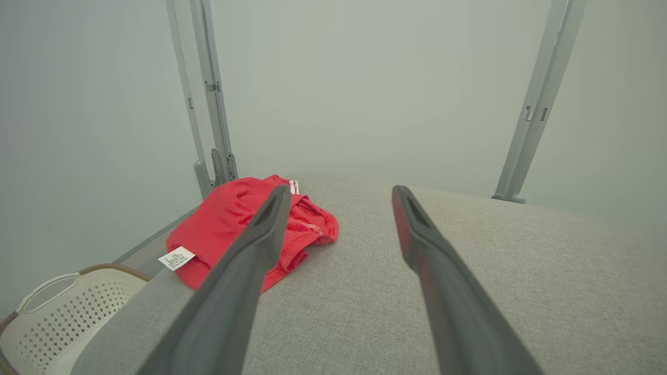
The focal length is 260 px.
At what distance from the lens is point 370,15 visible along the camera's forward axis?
679mm

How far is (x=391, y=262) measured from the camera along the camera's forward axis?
0.324 metres

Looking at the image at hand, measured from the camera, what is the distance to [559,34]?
57.5 centimetres

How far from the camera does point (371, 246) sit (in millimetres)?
351

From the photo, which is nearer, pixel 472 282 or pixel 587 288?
pixel 472 282

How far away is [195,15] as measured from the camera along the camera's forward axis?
79.9 cm

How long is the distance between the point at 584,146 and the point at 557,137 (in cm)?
7.2

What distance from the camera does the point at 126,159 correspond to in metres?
0.668

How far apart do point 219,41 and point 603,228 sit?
1090mm

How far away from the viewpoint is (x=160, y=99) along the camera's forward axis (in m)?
0.734

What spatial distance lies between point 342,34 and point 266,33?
0.247m

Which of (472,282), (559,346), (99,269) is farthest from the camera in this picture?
(99,269)

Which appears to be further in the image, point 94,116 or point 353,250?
point 94,116

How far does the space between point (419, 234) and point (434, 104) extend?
72.8 centimetres

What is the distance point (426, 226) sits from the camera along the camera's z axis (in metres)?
0.083

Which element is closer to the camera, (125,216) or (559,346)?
(559,346)

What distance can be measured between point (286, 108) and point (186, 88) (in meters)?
0.325

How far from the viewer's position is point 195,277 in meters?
0.303

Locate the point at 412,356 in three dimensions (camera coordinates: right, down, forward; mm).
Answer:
(72, 162, 229)

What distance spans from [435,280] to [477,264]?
30.6 cm

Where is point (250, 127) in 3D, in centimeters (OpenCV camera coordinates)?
(-31.4, -19.5, 95.5)

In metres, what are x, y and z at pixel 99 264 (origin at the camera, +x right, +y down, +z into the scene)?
(-0.607, 0.221, 0.632)

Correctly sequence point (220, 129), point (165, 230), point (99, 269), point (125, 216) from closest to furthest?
1. point (99, 269)
2. point (125, 216)
3. point (165, 230)
4. point (220, 129)
